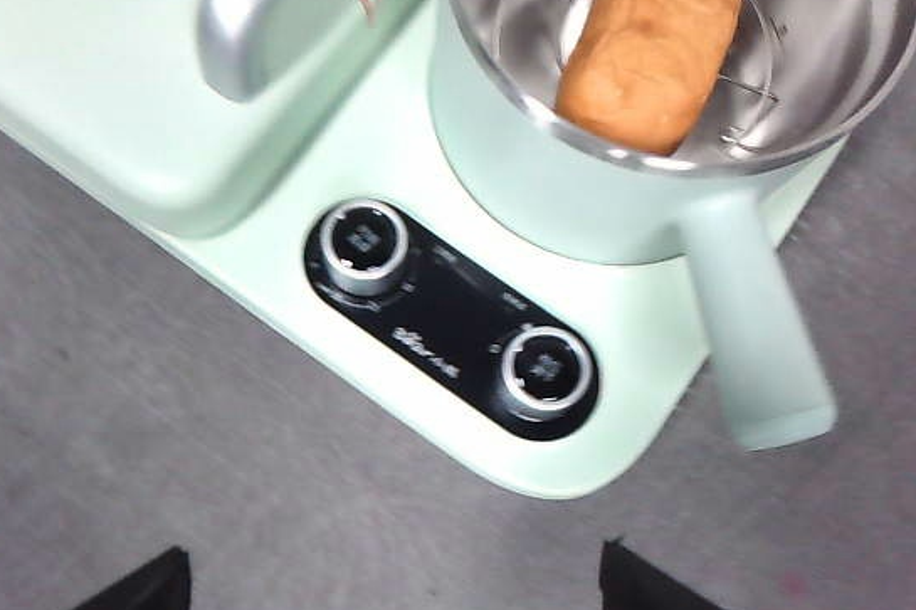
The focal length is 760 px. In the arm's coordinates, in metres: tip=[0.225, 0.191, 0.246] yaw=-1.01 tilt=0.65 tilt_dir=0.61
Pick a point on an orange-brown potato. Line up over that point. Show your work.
Orange-brown potato: at (647, 61)
Where the gripper would land: (408, 592)
Offset right in the image ≈ 0.075 m
Offset up in the image ≈ 0.161 m
Image right, in the arm's axes = (cos(yaw), sin(yaw)) = (cos(-1.01), sin(-1.01)) = (0.532, -0.847)
Image up, in the arm's axes = (-sin(yaw), cos(yaw)) = (0.847, 0.532)
Move = offset right × image right + offset up × image up = 0.075 × (0.532, -0.847) + 0.161 × (0.847, 0.532) = (0.176, 0.022) m
New position = tip + move = (0.225, 0.191) + (0.176, 0.022) = (0.401, 0.213) m
Distance to move = √(0.176² + 0.022²) = 0.177 m
Already lined up (within 0.02 m)? 0.177 ≥ 0.02, so no
